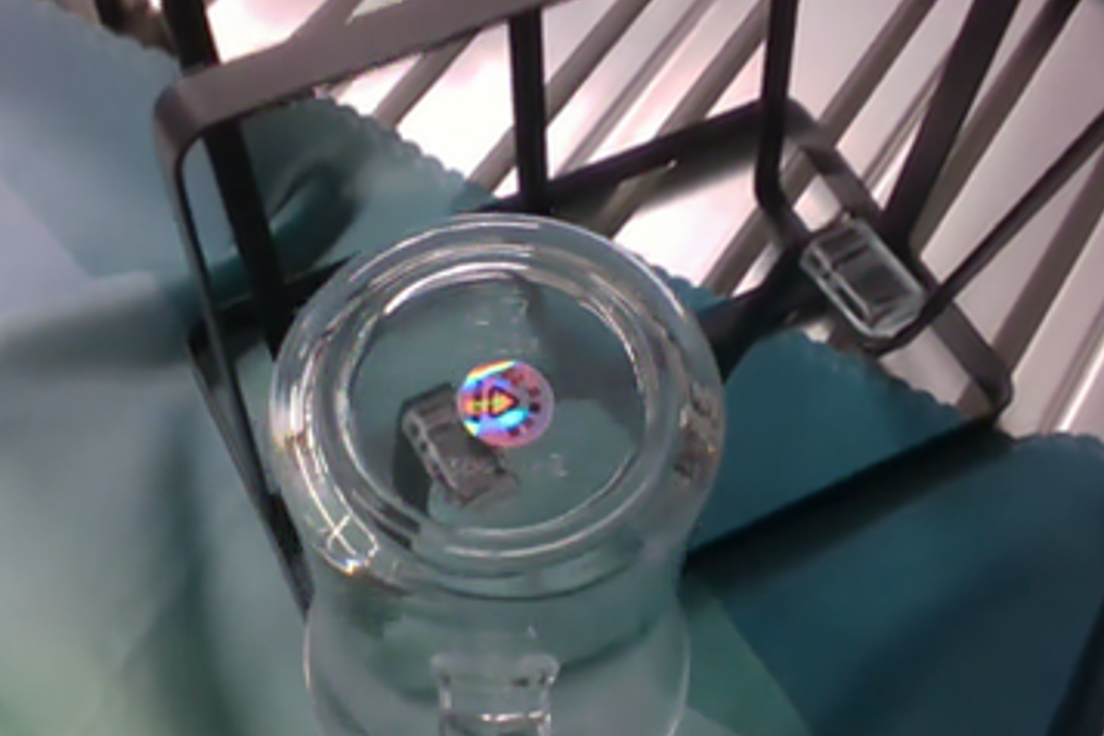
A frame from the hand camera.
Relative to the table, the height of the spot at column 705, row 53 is 0.0 cm.
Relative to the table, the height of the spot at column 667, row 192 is 0.0 cm.
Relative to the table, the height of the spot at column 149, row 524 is 1.5 cm.
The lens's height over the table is 34.2 cm.
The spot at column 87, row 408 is 1.8 cm above the table.
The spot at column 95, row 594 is 2.2 cm above the table.
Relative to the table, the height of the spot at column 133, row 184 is 1.7 cm.
